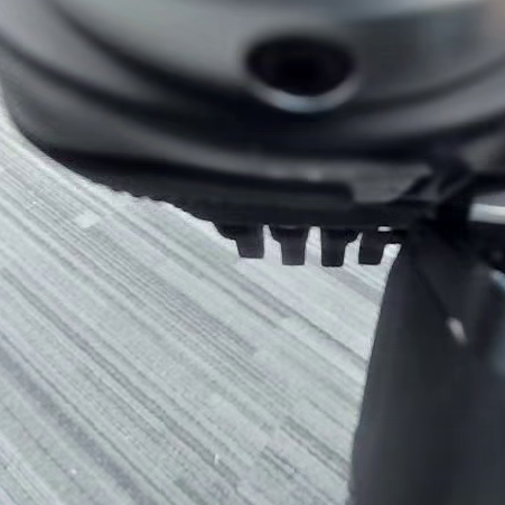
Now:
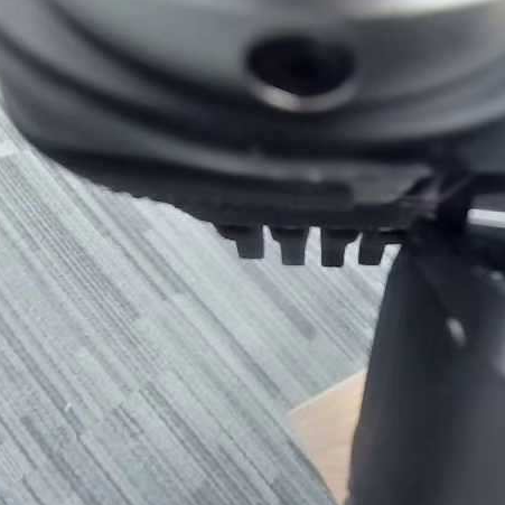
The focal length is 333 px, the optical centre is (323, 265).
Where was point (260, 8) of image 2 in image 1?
moved
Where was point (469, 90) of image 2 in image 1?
moved
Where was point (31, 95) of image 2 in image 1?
on the gripper
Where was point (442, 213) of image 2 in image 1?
on the gripper
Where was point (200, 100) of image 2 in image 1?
on the gripper
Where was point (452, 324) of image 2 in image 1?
on the gripper
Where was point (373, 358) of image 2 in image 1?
on the gripper
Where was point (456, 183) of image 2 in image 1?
on the gripper
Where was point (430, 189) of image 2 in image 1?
on the gripper
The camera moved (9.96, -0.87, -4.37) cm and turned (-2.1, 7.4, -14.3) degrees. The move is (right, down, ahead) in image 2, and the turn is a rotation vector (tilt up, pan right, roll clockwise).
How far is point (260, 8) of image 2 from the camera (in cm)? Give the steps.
Same point in image 1: it moved, so can't triangulate
Depth by eye: about 3.9 cm
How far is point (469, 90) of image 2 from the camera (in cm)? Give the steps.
Same point in image 1: it moved, so can't triangulate
Depth by eye: about 4.6 cm
